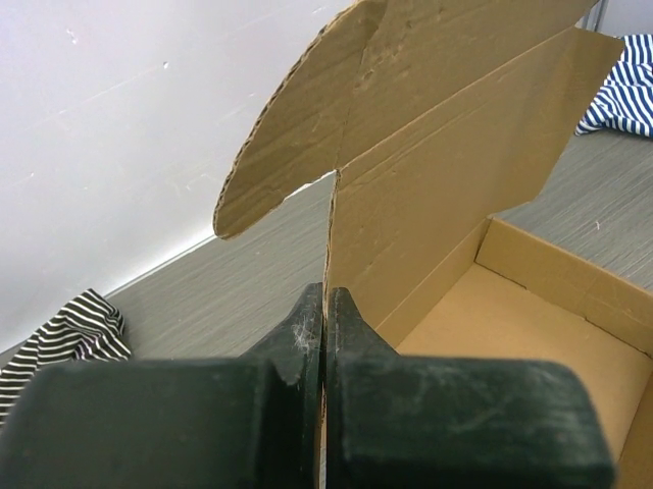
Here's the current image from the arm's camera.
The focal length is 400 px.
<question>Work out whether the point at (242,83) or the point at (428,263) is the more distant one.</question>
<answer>point at (242,83)</answer>
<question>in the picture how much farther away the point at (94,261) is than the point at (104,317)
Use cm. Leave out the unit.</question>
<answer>8.5</answer>
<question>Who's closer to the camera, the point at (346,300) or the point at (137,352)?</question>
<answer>point at (346,300)</answer>
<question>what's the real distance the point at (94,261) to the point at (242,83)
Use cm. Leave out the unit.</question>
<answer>31.2</answer>
